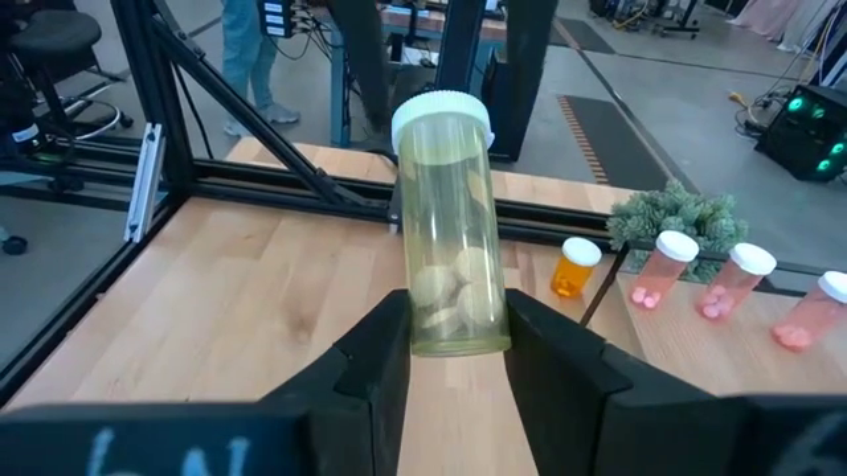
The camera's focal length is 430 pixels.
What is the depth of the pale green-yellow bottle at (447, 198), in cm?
10.6
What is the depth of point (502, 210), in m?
0.642
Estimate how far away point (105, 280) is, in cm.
47.5
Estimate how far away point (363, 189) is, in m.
0.638
